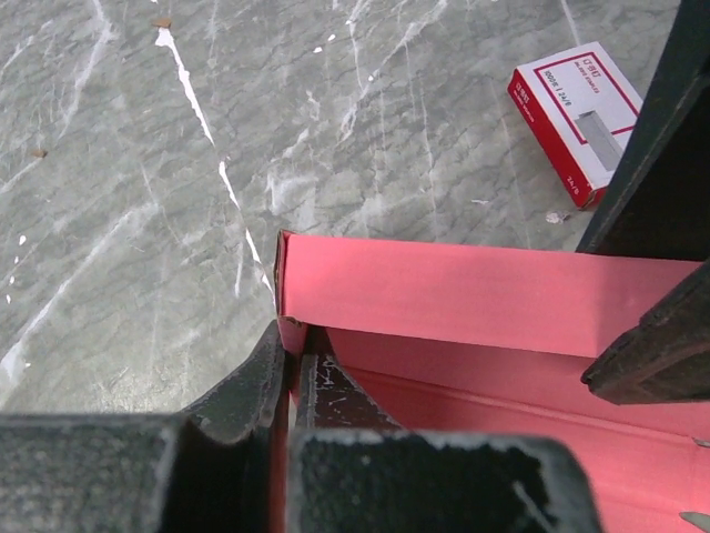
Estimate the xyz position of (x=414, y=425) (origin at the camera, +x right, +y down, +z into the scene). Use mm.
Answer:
(20, 55, 166)

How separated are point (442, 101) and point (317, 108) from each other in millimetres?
59

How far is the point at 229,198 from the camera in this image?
0.704 ft

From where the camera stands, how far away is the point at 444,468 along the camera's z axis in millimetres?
32

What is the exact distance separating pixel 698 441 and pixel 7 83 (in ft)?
1.194

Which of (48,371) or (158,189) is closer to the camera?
(48,371)

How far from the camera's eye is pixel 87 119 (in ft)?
0.798

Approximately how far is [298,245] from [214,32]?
20.4cm

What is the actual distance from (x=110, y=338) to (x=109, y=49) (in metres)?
0.176

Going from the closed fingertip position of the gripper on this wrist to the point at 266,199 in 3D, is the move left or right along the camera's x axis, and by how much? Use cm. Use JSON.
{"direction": "left", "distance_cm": 2.3}

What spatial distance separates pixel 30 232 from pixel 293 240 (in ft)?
0.567

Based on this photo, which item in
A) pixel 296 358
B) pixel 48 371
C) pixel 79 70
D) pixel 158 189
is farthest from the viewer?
pixel 79 70

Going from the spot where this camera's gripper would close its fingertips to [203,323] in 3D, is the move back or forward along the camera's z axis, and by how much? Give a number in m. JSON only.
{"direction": "forward", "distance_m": 0.042}

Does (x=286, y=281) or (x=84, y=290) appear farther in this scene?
(x=84, y=290)

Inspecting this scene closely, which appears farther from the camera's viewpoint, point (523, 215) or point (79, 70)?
point (79, 70)

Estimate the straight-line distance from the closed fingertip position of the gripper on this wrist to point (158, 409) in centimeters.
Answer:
7.5

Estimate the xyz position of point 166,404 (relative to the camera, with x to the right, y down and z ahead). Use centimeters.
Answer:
(-7.2, 5.3, 17.8)

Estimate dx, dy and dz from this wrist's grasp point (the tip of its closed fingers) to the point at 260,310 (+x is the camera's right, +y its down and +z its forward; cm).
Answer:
(-2.1, -0.1, 4.3)

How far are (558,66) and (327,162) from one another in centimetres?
10.6

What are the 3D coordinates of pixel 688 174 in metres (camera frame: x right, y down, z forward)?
(0.058, -0.016, 0.088)

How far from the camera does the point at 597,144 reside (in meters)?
0.192

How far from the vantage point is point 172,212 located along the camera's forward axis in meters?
0.214

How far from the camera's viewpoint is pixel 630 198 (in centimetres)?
9.4

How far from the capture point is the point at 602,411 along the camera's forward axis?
0.160 meters

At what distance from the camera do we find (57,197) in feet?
0.733

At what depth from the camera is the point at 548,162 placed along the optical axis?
209mm

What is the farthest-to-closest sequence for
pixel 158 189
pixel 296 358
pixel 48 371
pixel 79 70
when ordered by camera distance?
pixel 79 70
pixel 158 189
pixel 48 371
pixel 296 358
